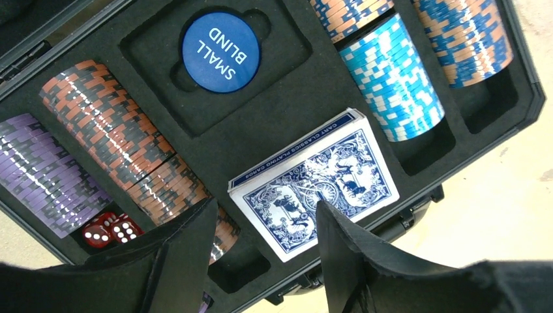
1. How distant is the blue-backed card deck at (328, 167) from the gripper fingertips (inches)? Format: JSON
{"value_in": 1.8}
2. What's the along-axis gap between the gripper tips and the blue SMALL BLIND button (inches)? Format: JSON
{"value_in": 3.4}
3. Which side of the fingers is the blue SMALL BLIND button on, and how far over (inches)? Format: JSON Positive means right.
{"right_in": -1.2}
